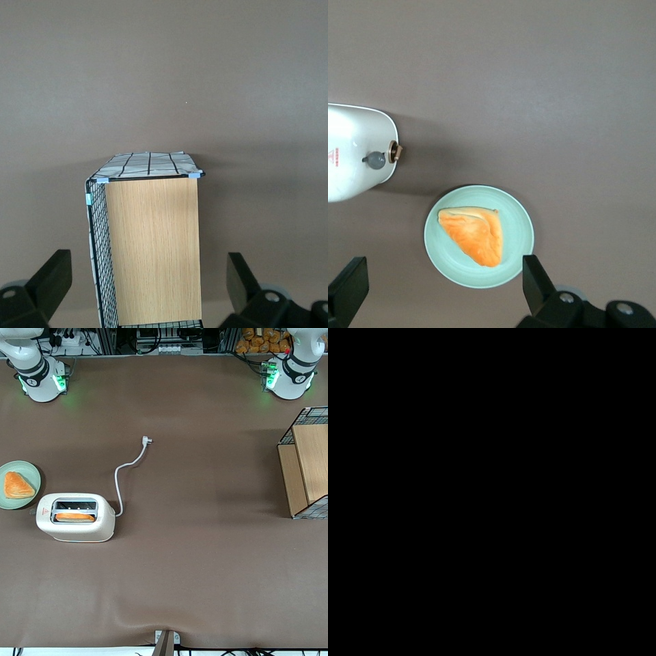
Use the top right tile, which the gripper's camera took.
The approach-axis offset between the TCP and the toaster button seen at (375, 161) is 19.5 cm.
The gripper is lined up with the toaster button seen at (375, 161) once it moves 10.9 cm left and 3.3 cm up.
